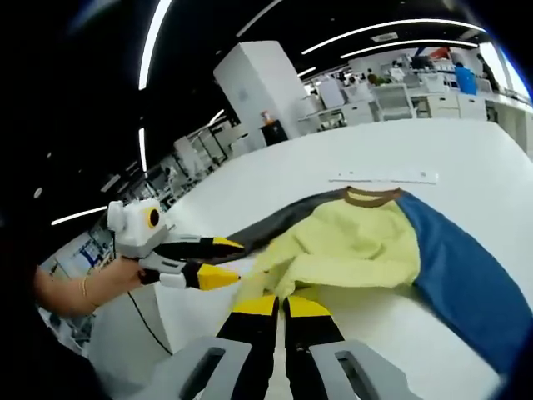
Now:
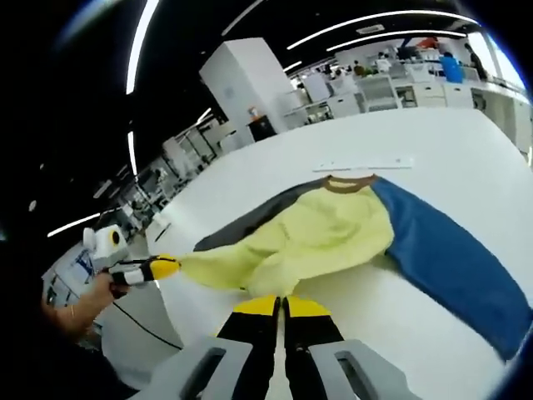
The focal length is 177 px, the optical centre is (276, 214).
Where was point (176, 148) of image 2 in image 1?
[188, 147]
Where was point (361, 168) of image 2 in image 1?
[383, 181]
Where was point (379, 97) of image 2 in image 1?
[394, 106]
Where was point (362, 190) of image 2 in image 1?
[387, 205]
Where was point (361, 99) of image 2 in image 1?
[376, 108]
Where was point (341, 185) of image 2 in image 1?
[363, 198]
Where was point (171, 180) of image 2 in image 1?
[180, 179]
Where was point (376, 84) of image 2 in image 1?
[391, 93]
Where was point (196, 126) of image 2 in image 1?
[209, 127]
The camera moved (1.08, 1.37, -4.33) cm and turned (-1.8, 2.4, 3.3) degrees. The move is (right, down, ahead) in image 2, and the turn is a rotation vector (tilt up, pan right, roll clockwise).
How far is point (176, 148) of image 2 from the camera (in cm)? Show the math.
In image 1: (188, 147)
Lens distortion: too large to triangulate
Depth by eye ≈ 466.6 cm
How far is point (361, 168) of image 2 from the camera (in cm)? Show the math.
In image 1: (383, 181)
Lens distortion: too large to triangulate
Depth by eye ≈ 40.3 cm
